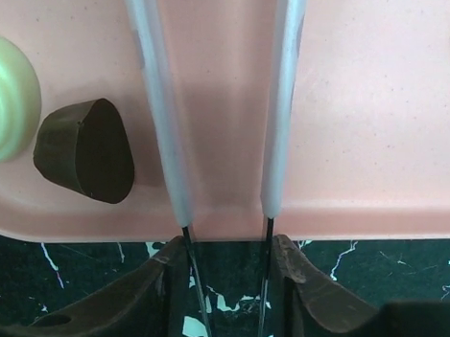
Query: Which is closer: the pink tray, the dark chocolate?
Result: the dark chocolate
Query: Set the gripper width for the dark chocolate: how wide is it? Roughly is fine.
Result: 30 mm
